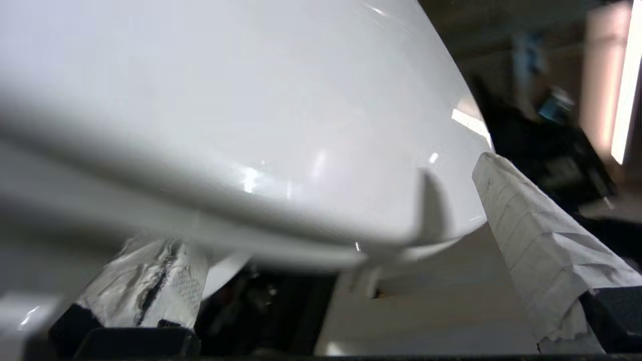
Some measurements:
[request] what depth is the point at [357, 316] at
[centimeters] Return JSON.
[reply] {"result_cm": 36.2}
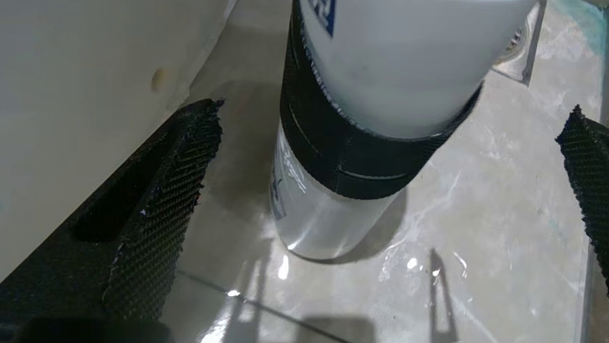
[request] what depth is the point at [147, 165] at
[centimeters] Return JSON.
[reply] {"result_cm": 9.5}
